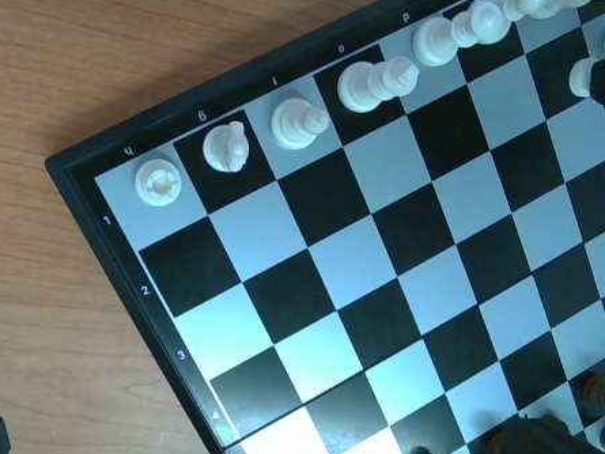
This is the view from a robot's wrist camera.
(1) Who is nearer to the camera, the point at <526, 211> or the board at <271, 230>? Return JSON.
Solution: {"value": "board at <271, 230>"}
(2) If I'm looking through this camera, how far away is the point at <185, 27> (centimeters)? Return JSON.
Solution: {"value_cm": 21.9}
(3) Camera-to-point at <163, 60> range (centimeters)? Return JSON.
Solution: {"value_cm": 21.7}
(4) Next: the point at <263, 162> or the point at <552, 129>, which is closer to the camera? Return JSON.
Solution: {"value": "point at <263, 162>"}
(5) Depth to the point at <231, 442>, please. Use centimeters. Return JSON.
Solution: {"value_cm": 22.6}
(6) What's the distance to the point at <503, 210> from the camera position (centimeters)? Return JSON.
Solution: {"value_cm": 25.4}
